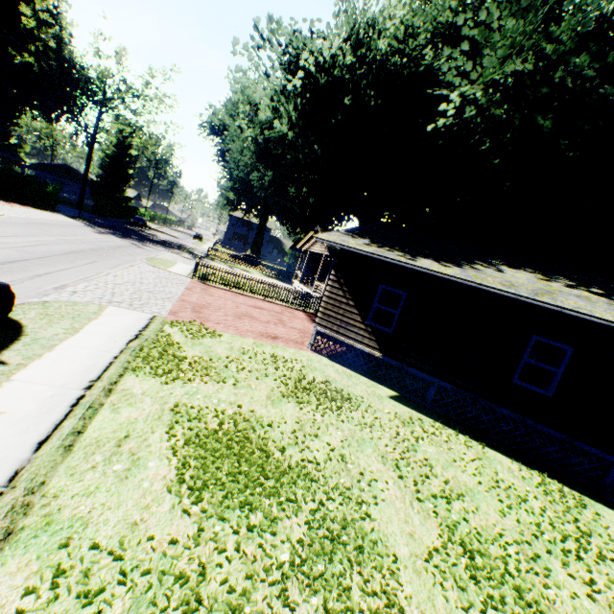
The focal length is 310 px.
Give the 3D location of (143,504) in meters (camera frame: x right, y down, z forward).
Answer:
(-2.07, 2.50, 3.89)

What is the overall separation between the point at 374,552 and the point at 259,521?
165 centimetres

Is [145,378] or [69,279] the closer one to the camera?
[145,378]

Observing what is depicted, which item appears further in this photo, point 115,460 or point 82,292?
point 82,292

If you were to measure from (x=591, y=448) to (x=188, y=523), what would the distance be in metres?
10.7

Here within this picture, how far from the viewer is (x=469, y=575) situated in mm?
4395

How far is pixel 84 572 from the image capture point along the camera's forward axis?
2.99m

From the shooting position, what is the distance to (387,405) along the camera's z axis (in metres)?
9.79

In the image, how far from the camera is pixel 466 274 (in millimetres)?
9547

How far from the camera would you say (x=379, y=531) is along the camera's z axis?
186 inches

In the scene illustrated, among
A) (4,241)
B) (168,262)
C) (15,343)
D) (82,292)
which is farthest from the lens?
(168,262)

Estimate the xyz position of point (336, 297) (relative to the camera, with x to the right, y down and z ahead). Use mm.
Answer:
(1188, -370, 12469)

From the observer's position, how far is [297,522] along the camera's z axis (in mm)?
4336

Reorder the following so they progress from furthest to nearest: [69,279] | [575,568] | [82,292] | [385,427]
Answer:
[69,279] → [82,292] → [385,427] → [575,568]

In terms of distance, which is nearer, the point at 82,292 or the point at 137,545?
the point at 137,545

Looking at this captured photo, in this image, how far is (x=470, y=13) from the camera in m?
10.4

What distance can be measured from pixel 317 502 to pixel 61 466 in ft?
11.9

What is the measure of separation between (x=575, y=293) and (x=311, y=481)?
383 inches

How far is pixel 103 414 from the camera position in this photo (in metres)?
5.21

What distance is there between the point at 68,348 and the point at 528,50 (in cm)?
1495

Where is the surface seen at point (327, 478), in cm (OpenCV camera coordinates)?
(37, 307, 551)

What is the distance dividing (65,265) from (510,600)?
17412 millimetres

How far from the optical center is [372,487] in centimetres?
565
